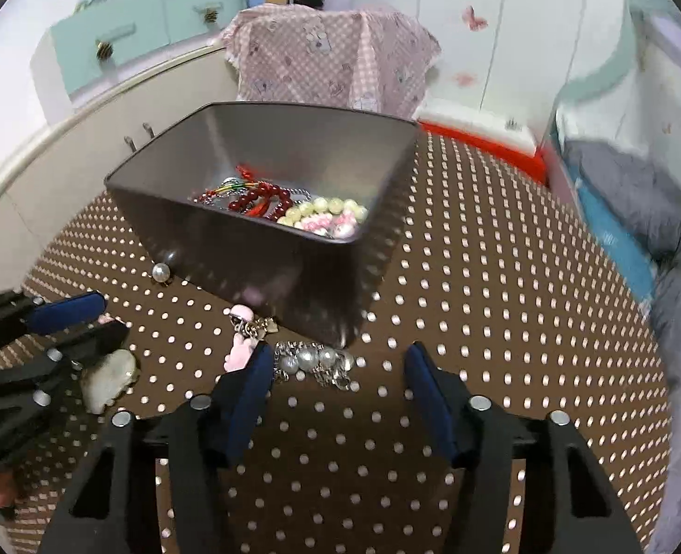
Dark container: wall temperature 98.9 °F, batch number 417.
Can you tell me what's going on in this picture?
Black gripper jaws with blue pads reach over a brown polka-dot cloth where a few pieces of jewelry lie beside a dark container holding more beaded pieces.

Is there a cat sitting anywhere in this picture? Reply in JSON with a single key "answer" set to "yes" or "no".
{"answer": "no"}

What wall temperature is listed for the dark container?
98.9 °F

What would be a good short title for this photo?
Sorting jewelry on polka dots

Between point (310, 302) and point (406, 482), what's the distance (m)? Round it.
0.08 metres

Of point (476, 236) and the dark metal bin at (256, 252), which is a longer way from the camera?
point (476, 236)

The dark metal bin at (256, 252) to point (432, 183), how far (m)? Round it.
0.16 metres

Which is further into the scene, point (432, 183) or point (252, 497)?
point (432, 183)

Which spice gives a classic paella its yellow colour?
Saffron

